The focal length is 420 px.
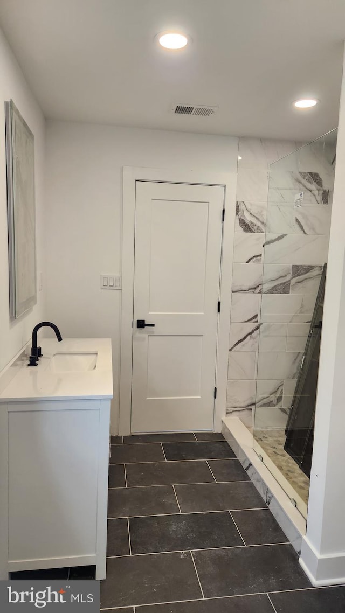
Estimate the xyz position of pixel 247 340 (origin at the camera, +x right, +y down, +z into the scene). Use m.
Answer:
(0.62, 0.28, 3.44)

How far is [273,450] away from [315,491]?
92cm

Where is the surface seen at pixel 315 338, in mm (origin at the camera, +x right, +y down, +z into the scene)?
(921, 206, 2701)

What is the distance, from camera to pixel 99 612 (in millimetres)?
1665

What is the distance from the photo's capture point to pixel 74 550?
1.86m

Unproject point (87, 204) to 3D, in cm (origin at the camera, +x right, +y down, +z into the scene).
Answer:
(-63, -75, 310)

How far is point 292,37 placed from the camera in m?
1.77

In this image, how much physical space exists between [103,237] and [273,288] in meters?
1.31

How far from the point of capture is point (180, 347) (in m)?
3.36

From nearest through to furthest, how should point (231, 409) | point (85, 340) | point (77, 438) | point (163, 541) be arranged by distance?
point (77, 438)
point (163, 541)
point (85, 340)
point (231, 409)

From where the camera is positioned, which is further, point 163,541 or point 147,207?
point 147,207

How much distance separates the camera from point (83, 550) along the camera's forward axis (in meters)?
1.86

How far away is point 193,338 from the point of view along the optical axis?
11.1 feet

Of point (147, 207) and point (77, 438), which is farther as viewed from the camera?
point (147, 207)

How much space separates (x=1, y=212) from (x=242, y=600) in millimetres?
1970

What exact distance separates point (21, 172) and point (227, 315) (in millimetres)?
1899

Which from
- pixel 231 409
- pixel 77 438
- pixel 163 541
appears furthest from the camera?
pixel 231 409

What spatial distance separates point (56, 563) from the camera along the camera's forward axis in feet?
6.03

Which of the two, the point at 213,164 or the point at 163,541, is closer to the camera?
the point at 163,541

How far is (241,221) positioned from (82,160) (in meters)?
1.28

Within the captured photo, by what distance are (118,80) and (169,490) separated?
241 centimetres

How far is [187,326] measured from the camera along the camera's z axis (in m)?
3.34

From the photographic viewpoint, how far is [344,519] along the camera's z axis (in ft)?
6.25
